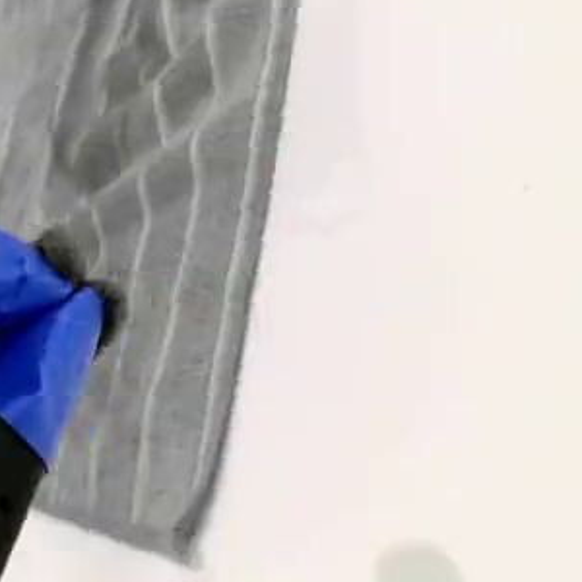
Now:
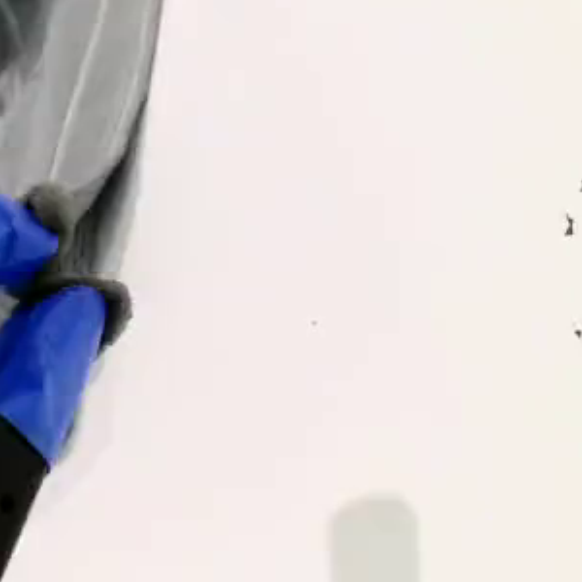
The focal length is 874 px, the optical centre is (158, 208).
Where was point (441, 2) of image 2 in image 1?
out of view
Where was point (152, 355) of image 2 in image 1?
[305, 139]
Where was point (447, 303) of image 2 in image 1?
out of view
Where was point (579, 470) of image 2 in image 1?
out of view
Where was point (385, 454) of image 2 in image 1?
out of view
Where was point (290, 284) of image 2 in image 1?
[482, 96]
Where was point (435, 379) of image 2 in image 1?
out of view
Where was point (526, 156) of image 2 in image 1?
out of view
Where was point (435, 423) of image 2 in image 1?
out of view
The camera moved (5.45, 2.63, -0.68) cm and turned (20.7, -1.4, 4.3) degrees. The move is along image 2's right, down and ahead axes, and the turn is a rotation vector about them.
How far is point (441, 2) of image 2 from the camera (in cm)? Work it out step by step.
In image 1: out of view, so can't triangulate
Estimated depth ≈ 22.6 cm
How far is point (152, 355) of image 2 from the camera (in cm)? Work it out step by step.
In image 1: (305, 139)
Lens distortion: small
With the camera's turn undone = (305, 139) rotated by (-20.7, 1.4, -4.3) degrees = (339, 449)
Parallax in x = 339 − 152 = 187 px
Pixels from centre = 339 − 158 = 181 px
Depth = (focal length × move right − pixels from centre × move ahead) ÷ parallax = (874 × 5.45 − 181 × (-0.68)) ÷ 187 = (4763.3 − (-123.08)) ÷ 187 = 4886.38 ÷ 187 = 26.1 cm
